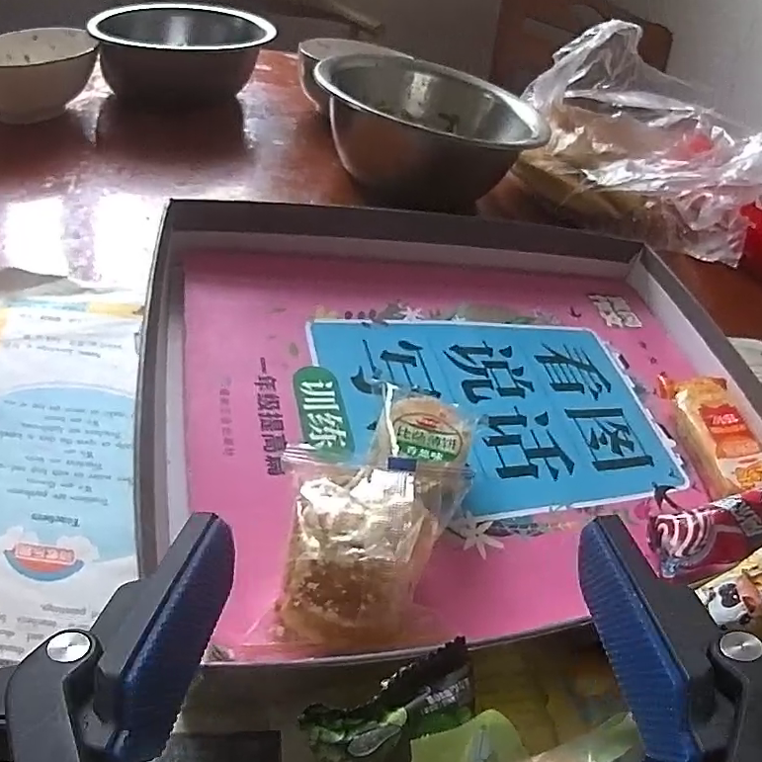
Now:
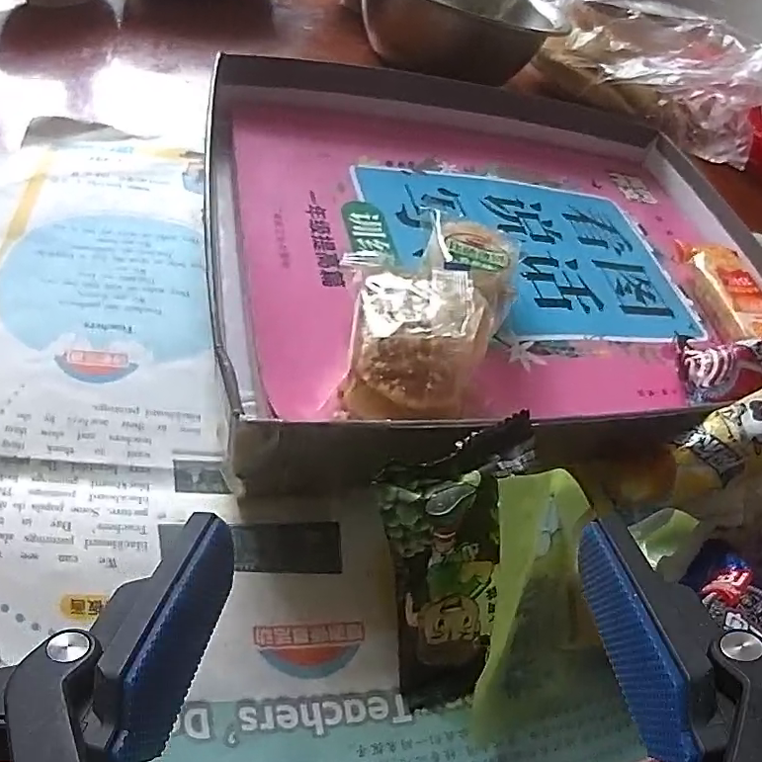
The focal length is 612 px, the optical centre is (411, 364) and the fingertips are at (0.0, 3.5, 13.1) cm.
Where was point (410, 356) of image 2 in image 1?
[343, 577]
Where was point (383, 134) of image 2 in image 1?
[345, 278]
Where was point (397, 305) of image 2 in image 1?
[331, 522]
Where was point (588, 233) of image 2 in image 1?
[563, 377]
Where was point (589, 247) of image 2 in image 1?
[563, 394]
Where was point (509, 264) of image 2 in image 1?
[462, 446]
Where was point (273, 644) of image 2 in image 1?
out of view
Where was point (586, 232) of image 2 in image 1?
[561, 376]
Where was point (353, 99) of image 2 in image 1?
[312, 240]
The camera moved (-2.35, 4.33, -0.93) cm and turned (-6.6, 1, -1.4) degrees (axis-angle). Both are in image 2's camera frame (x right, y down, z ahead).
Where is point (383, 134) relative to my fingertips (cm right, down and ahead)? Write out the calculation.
Same point in image 1: (345, 278)
Lens distortion: too large to triangulate
Depth ~ 31.5 cm
Right of the camera ~ -1.5 cm
Down from the camera ~ -12.4 cm
Offset = (right, down, depth) - fingertips = (-1.5, -12.4, 31.5) - (0.0, 3.5, 13.1) = (-1.5, -15.9, 18.4) cm
Between the fingers? no
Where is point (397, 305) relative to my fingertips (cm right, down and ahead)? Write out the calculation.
Same point in image 1: (331, 522)
Lens distortion: small
With the camera's turn undone = (331, 522) rotated by (6.6, -1, 1.4) degrees = (319, 447)
Shift in y = 447 - 305 = 142 px
Pixels from centre = 447 - 364 = 83 px
Depth = (focal length * move down - pixels from centre * move ahead) / shift = (612 * 4.33 - 83 * (-0.93)) / 142 = (2649.96 - (-77.19)) / 142 = 2727.15 / 142 = 19.2 cm
Right of the camera = (x - centre x) * depth / focal length = (397 - 411) * 19.2 / 612 = -0.4 cm
Down from the camera = (y - centre y) * depth / focal length = (305 - 364) * 19.2 / 612 = -1.9 cm
Offset = (right, down, depth) - fingertips = (-0.4, -1.9, 19.2) - (0.0, 3.5, 13.1) = (-0.4, -5.4, 6.1) cm
Between the fingers? no
